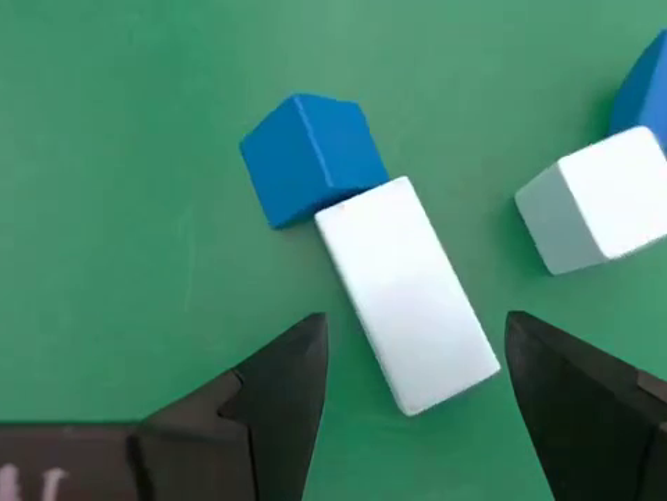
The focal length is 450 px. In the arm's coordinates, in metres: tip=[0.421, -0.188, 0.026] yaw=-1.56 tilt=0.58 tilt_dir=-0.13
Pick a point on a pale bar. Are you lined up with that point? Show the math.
Pale bar: pixel (409, 309)
Going straight down, the gripper lands at: (408, 331)
Error right in the image ≈ 0.000 m
Error up in the image ≈ 0.005 m
Image right, in the arm's axes = (cos(yaw), sin(yaw)) = (cos(-1.56), sin(-1.56)) = (0.011, -1.000)
Image up, in the arm's axes = (-sin(yaw), cos(yaw)) = (1.000, 0.011)
Move = error right * image right + error up * image up = 0.000 * (0.011, -1.000) + 0.005 * (1.000, 0.011) = (0.005, 0.000) m
Goal = tip + move = (0.421, -0.188) + (0.005, 0.000) = (0.426, -0.188) m
Distance to move = sqrt(0.005^2 + 0.000^2) = 0.005 m
Lined up (within 0.02 m)? 0.005 < 0.02, so yes
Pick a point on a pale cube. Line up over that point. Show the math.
Pale cube: pixel (607, 198)
Going straight down, the gripper lands at: (408, 331)
Error right in the image ≈ 0.047 m
Error up in the image ≈ 0.032 m
Image right, in the arm's axes = (cos(yaw), sin(yaw)) = (cos(-1.56), sin(-1.56)) = (0.011, -1.000)
Image up, in the arm's axes = (-sin(yaw), cos(yaw)) = (1.000, 0.011)
Move = error right * image right + error up * image up = 0.047 * (0.011, -1.000) + 0.032 * (1.000, 0.011) = (0.033, -0.047) m
Goal = tip + move = (0.421, -0.188) + (0.033, -0.047) = (0.454, -0.235) m
Distance to move = sqrt(0.033^2 + (-0.047)^2) = 0.057 m
Already lined up (within 0.02 m)? 0.057 >= 0.02, so no
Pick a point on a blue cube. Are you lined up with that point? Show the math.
Blue cube: pixel (311, 157)
Going straight down, the gripper lands at: (408, 331)
Error right in the image ≈ -0.027 m
Error up in the image ≈ 0.044 m
Image right, in the arm's axes = (cos(yaw), sin(yaw)) = (cos(-1.56), sin(-1.56)) = (0.011, -1.000)
Image up, in the arm's axes = (-sin(yaw), cos(yaw)) = (1.000, 0.011)
Move = error right * image right + error up * image up = -0.027 * (0.011, -1.000) + 0.044 * (1.000, 0.011) = (0.044, 0.027) m
Goal = tip + move = (0.421, -0.188) + (0.044, 0.027) = (0.465, -0.161) m
Distance to move = sqrt(0.044^2 + 0.027^2) = 0.052 m
Lined up (within 0.02 m)? 0.052 >= 0.02, so no
